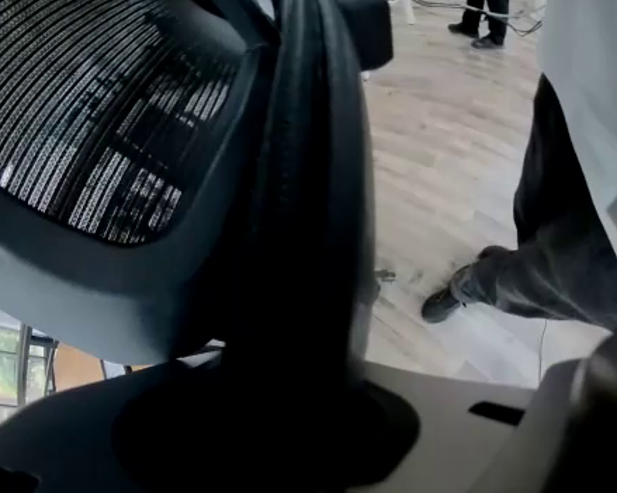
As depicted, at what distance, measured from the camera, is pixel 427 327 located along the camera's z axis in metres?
0.863

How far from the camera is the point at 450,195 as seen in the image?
1.004 metres

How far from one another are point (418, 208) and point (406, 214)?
6.4 centimetres

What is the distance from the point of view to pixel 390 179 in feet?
3.786

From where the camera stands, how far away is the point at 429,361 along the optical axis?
2.669 ft

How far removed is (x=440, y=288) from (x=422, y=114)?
3.498 feet

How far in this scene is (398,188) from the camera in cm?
111.8

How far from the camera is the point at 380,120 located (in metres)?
1.302

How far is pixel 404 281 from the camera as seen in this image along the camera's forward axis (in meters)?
0.966

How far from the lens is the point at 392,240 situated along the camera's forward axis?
1045 mm

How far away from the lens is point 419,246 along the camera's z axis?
990 millimetres

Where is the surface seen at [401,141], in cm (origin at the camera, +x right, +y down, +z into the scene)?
(57.4, -62.5, 120.0)

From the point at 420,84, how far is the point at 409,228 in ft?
3.704

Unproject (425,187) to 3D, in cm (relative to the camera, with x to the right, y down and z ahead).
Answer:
(61.6, -30.5, 106.7)

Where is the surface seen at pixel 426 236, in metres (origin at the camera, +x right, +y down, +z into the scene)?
(0.568, -0.048, 0.992)
